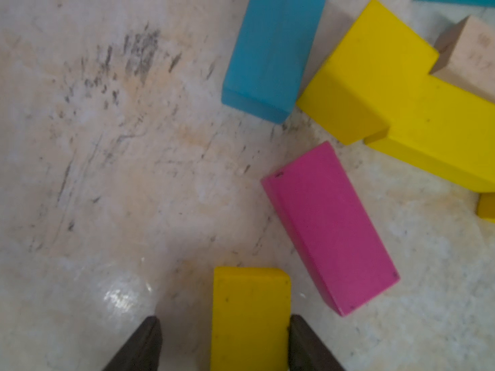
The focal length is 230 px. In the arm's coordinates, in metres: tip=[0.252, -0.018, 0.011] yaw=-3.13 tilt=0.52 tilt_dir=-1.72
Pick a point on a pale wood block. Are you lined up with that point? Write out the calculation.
Pale wood block: at (491, 65)
Where the gripper would land: (223, 327)
Gap right in the picture ≈ 0.112 m
Gap up in the picture ≈ 0.103 m
Picture right, in the arm's axes = (cos(yaw), sin(yaw)) = (cos(-3.13), sin(-3.13)) = (-1.000, -0.012)
Picture up, in the arm's axes = (-sin(yaw), cos(yaw)) = (0.012, -1.000)
Move = gap right * picture right + gap up * picture up = 0.112 * (-1.000, -0.012) + 0.103 * (0.012, -1.000) = (-0.111, -0.104) m
Target = tip + move = (0.252, -0.018) + (-0.111, -0.104) = (0.141, -0.122) m
Distance to move = sqrt((-0.111)^2 + (-0.104)^2) = 0.152 m
Lined up (within 0.02 m)? 0.152 >= 0.02, so no
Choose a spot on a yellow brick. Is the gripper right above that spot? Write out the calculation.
Yellow brick: at (249, 300)
Where the gripper would land: (223, 327)
Gap right in the picture ≈ 0.008 m
Gap up in the picture ≈ 0.015 m
Picture right, in the arm's axes = (cos(yaw), sin(yaw)) = (cos(-3.13), sin(-3.13)) = (-1.000, -0.012)
Picture up, in the arm's axes = (-sin(yaw), cos(yaw)) = (0.012, -1.000)
Move = gap right * picture right + gap up * picture up = 0.008 * (-1.000, -0.012) + 0.015 * (0.012, -1.000) = (-0.008, -0.015) m
Target = tip + move = (0.252, -0.018) + (-0.008, -0.015) = (0.244, -0.033) m
Distance to move = sqrt((-0.008)^2 + (-0.015)^2) = 0.017 m
Lined up (within 0.02 m)? 0.017 < 0.02, so yes
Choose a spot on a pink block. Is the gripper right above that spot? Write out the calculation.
Pink block: at (329, 227)
Where the gripper would land: (223, 327)
Gap right in the picture ≈ 0.039 m
Gap up in the picture ≈ 0.041 m
Picture right, in the arm's axes = (cos(yaw), sin(yaw)) = (cos(-3.13), sin(-3.13)) = (-1.000, -0.012)
Picture up, in the arm's axes = (-sin(yaw), cos(yaw)) = (0.012, -1.000)
Move = gap right * picture right + gap up * picture up = 0.039 * (-1.000, -0.012) + 0.041 * (0.012, -1.000) = (-0.039, -0.041) m
Target = tip + move = (0.252, -0.018) + (-0.039, -0.041) = (0.213, -0.059) m
Distance to move = sqrt((-0.039)^2 + (-0.041)^2) = 0.057 m
Lined up (within 0.02 m)? 0.057 >= 0.02, so no
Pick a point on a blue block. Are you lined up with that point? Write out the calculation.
Blue block: at (271, 56)
Where the gripper would land: (223, 327)
Gap right in the picture ≈ 0.017 m
Gap up in the picture ≈ 0.103 m
Picture right, in the arm's axes = (cos(yaw), sin(yaw)) = (cos(-3.13), sin(-3.13)) = (-1.000, -0.012)
Picture up, in the arm's axes = (-sin(yaw), cos(yaw)) = (0.012, -1.000)
Move = gap right * picture right + gap up * picture up = 0.017 * (-1.000, -0.012) + 0.103 * (0.012, -1.000) = (-0.016, -0.103) m
Target = tip + move = (0.252, -0.018) + (-0.016, -0.103) = (0.236, -0.121) m
Distance to move = sqrt((-0.016)^2 + (-0.103)^2) = 0.104 m
Lined up (within 0.02 m)? 0.104 >= 0.02, so no
